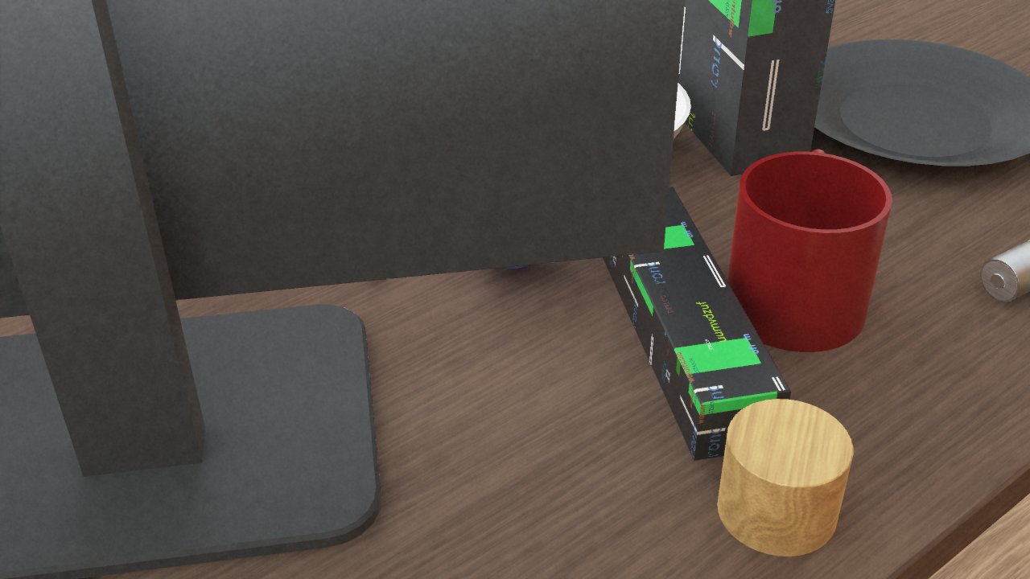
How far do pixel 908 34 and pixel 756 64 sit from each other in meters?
0.274

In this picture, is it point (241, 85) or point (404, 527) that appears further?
point (404, 527)

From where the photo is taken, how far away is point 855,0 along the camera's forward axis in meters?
0.998

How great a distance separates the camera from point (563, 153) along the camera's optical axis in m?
0.524

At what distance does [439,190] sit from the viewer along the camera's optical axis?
525mm

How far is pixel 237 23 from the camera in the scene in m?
0.464

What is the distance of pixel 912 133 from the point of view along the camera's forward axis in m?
0.816

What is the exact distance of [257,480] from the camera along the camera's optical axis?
0.556 metres

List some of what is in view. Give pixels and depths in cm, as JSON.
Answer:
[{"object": "mug", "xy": [805, 265], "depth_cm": 60.7}, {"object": "plate", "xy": [924, 103], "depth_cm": 84.9}]

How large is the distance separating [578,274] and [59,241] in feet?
1.019

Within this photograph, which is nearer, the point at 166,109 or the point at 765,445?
the point at 166,109

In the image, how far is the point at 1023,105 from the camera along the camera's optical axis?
0.825 m

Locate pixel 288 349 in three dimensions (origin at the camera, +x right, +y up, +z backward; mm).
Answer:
(-120, -32, -631)

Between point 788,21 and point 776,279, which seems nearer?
point 776,279

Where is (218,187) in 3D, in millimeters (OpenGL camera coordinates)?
(-126, 43, -507)

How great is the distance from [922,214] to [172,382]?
46.9 cm

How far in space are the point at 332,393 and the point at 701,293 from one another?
19.7cm

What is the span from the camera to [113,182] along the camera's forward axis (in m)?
0.468
